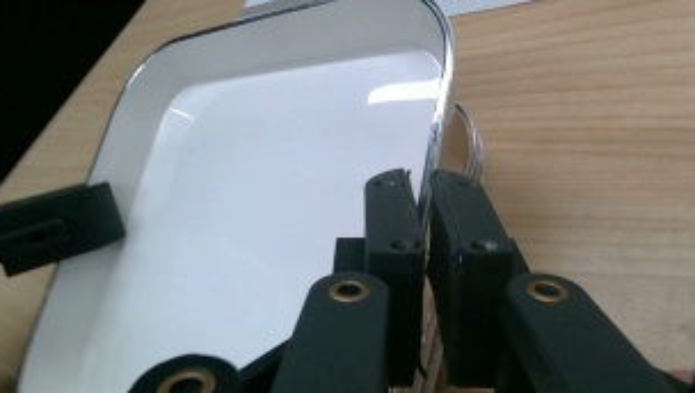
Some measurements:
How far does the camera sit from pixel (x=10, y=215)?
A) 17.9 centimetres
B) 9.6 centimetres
A
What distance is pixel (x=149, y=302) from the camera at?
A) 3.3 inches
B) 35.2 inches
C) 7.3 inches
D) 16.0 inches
C
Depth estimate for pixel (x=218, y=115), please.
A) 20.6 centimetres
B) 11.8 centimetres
A
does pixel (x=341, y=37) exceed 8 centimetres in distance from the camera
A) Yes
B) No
A
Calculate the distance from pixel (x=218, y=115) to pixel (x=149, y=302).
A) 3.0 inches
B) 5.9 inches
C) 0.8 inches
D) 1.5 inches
A
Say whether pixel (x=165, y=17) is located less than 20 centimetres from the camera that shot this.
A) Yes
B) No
B
